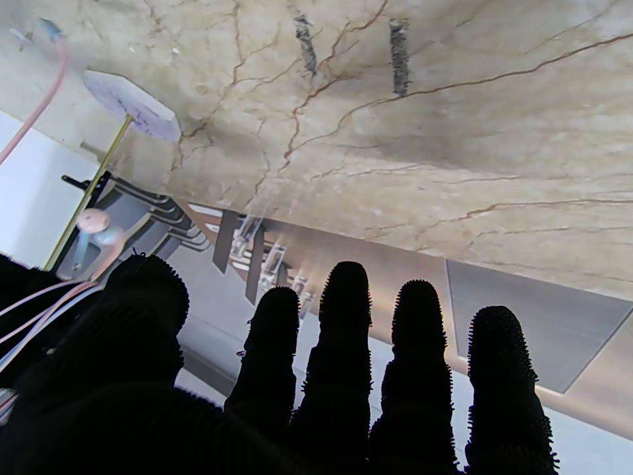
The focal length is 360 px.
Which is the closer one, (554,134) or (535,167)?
(554,134)

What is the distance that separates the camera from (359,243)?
569mm

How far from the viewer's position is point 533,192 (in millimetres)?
249

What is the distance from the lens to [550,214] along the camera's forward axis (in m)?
0.265

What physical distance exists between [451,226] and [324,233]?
0.924 feet

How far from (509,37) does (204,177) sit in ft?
1.575

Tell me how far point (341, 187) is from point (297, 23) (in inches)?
7.93

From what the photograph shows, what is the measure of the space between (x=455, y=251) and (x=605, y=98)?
28.4 centimetres

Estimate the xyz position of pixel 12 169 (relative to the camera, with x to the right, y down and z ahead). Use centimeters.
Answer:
(-108.0, -23.9, 131.6)

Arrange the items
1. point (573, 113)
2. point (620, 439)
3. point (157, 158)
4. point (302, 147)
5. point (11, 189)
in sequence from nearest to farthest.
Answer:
point (573, 113) < point (302, 147) < point (620, 439) < point (157, 158) < point (11, 189)

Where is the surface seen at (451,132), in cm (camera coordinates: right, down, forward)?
(8.5, -6.5, 22.6)

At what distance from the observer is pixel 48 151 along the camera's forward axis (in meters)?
1.379

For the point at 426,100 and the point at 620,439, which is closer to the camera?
the point at 426,100

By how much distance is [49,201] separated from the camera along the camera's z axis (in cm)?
140.8

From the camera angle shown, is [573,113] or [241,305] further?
[241,305]

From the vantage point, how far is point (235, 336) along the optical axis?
63.7 centimetres

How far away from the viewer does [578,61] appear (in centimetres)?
14.8

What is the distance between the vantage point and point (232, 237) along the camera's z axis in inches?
29.61

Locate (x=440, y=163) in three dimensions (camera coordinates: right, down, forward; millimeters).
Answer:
(91, -54, 263)

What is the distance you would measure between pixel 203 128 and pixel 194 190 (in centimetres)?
32.1

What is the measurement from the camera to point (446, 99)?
0.201 meters

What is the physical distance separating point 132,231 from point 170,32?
2.569ft

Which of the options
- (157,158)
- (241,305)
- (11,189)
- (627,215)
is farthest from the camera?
(11,189)
